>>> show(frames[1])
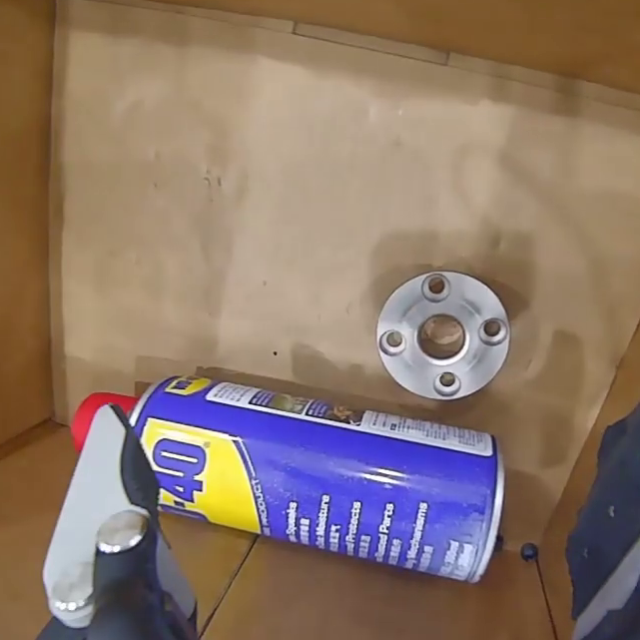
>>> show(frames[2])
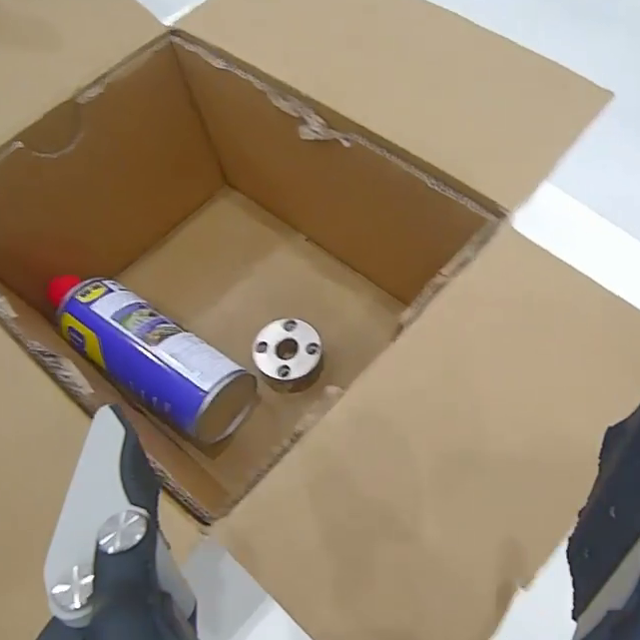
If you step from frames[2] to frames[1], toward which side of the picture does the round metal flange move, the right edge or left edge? Right edge.
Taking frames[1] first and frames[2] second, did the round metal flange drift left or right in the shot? Left.
